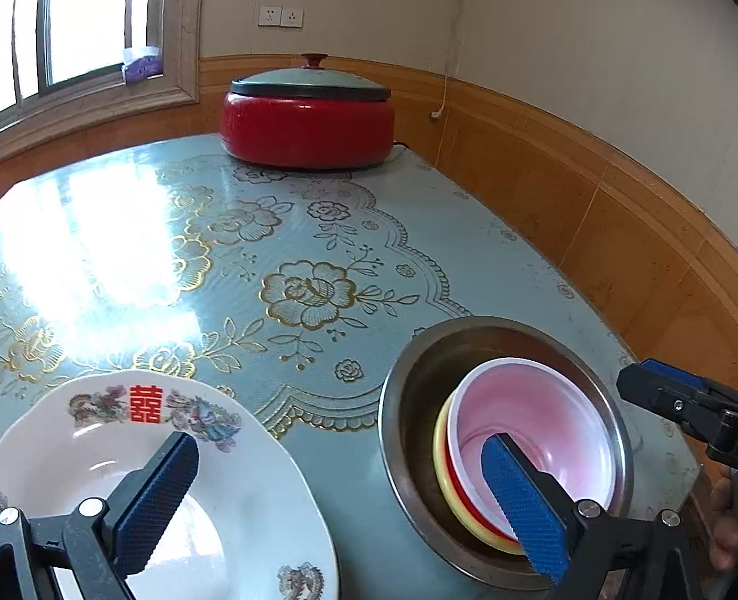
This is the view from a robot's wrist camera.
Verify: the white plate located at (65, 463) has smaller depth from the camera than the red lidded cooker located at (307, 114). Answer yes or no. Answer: Yes
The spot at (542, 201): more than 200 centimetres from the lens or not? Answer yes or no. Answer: No
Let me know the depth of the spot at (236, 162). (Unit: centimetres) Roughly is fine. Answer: 54
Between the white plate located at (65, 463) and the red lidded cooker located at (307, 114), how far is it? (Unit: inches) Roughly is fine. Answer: 20
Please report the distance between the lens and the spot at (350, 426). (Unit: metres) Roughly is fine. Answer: 0.21
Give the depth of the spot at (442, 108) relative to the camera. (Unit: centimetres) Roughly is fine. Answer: 146
